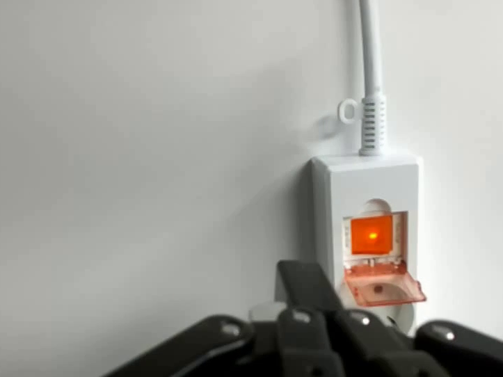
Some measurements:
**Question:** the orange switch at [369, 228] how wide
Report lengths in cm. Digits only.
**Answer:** 2.3

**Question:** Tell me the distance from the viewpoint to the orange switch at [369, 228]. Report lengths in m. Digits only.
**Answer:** 0.278

